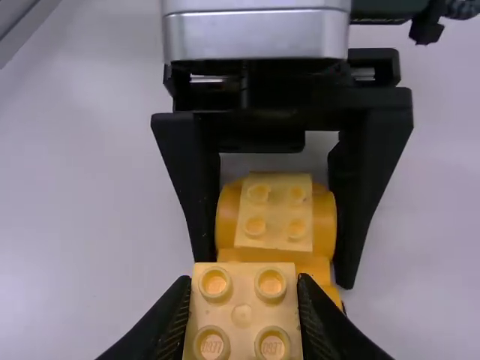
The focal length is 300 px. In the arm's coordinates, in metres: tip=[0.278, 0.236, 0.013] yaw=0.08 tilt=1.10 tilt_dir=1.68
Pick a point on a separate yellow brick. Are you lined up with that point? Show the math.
Separate yellow brick: pixel (241, 304)
Where the gripper would land if it went straight down: (243, 291)
Gap right in the image: about 0.001 m
Gap up in the image: about -0.006 m
Image right, in the arm's axes = (cos(yaw), sin(yaw)) = (cos(0.08), sin(0.08)) = (0.997, 0.080)
Image up, in the arm's axes = (-sin(yaw), cos(yaw)) = (-0.080, 0.997)
Move = gap right * image right + gap up * image up = 0.001 * (0.997, 0.080) + (-0.006) * (-0.080, 0.997) = (0.001, -0.006) m
New position = tip + move = (0.278, 0.236) + (0.001, -0.006) = (0.279, 0.230) m
Length of the move = sqrt(0.001^2 + (-0.006)^2) = 0.006 m
Lined up (within 0.02 m)? 0.006 < 0.02, so yes
